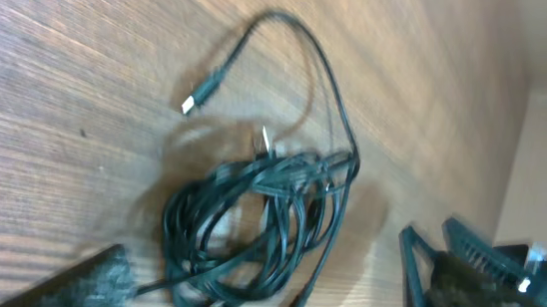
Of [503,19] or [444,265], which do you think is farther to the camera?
[503,19]

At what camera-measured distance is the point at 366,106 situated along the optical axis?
0.893 ft

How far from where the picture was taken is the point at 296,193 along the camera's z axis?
0.212 metres

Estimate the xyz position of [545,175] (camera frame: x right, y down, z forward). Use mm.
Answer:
(633, 52, 723)

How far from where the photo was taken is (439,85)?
372 mm

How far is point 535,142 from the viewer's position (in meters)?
0.752

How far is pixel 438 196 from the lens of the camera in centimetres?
42.7

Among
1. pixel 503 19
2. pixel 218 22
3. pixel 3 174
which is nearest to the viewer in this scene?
pixel 3 174

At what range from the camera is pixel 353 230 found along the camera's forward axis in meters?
0.290

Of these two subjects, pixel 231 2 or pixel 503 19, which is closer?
pixel 231 2

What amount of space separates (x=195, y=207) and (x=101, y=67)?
3.04 inches

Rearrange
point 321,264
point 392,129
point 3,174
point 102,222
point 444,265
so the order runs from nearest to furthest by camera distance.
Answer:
point 444,265 → point 3,174 → point 102,222 → point 321,264 → point 392,129

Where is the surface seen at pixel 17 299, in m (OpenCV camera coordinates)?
(-0.049, 0.028, 0.063)

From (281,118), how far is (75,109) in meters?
0.114

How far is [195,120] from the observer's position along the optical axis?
0.166 meters

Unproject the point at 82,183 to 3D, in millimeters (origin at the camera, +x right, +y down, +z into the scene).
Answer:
(-79, 13, 136)

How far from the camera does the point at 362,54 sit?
0.843 ft

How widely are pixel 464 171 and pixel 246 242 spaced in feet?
1.397

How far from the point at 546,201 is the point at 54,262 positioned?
0.917 m

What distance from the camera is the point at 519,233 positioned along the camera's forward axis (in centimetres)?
72.2

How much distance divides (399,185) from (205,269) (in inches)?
9.42

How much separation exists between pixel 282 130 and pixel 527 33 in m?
0.687

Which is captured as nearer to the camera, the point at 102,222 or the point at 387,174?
the point at 102,222
